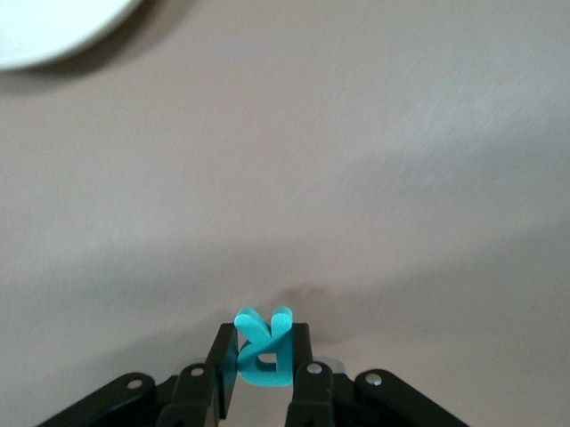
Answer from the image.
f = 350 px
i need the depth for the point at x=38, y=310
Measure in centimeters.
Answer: 19.9 cm
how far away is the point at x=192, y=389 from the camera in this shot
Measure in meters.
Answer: 0.106 m
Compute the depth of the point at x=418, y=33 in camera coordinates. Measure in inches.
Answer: 7.2 in
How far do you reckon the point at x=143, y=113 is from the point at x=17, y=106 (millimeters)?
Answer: 74 mm
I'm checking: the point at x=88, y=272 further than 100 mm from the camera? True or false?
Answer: true
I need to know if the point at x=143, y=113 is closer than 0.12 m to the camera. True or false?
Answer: false
